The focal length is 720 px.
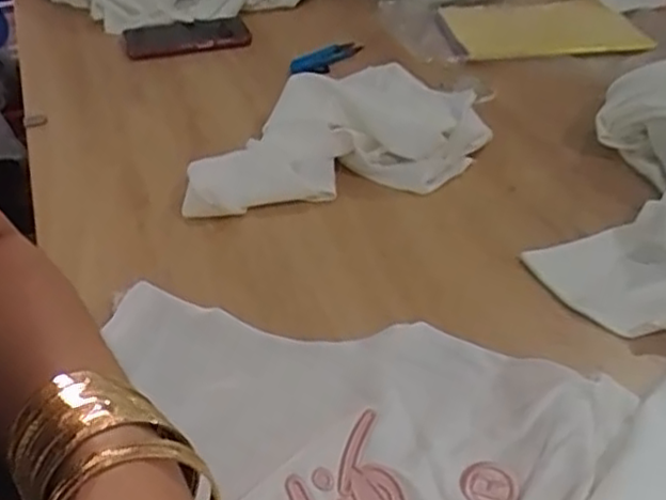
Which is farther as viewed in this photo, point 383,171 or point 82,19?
point 82,19

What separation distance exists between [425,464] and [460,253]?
0.746ft

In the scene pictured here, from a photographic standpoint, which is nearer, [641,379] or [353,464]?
[353,464]

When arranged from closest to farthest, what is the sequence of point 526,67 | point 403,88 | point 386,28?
point 403,88 < point 526,67 < point 386,28

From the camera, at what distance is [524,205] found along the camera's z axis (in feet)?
2.31

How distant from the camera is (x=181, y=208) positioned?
2.163 feet

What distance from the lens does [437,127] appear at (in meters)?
0.69

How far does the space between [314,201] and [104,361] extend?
0.41 m

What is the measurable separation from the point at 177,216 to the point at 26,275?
34.3cm

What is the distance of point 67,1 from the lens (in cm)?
105.1

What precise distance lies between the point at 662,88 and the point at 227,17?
0.62 meters

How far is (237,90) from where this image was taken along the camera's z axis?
0.89m

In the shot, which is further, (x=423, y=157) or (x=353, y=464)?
(x=423, y=157)

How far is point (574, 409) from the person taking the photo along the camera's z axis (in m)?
0.46

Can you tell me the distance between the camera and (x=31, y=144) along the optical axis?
777 millimetres

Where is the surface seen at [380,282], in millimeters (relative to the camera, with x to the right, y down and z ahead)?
(39, 27, 593)

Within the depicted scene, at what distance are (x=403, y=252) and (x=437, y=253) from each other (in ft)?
0.10

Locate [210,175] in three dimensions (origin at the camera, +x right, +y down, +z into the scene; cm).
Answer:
(-10.9, -6.6, 64.1)

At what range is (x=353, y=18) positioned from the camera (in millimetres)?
1113

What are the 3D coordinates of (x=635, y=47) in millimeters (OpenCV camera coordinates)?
(393, -263, 938)

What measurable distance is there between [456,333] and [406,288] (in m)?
0.06

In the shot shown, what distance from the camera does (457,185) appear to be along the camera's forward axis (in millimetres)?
731

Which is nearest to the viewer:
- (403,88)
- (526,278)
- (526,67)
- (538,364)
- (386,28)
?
(538,364)
